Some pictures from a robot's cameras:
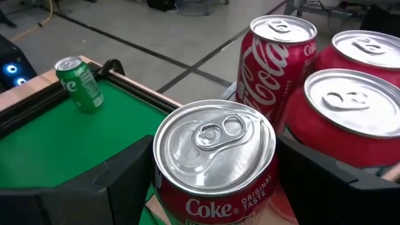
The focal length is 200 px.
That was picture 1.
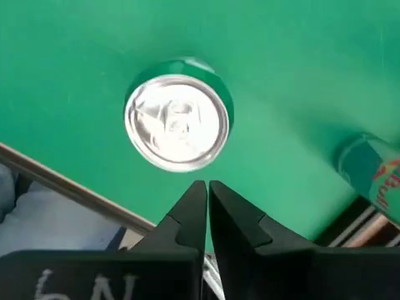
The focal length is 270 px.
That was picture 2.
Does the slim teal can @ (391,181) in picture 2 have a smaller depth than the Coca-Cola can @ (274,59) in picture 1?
no
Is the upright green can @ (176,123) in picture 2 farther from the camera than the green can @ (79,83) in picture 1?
no
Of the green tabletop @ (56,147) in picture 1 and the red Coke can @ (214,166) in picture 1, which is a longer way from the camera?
green tabletop
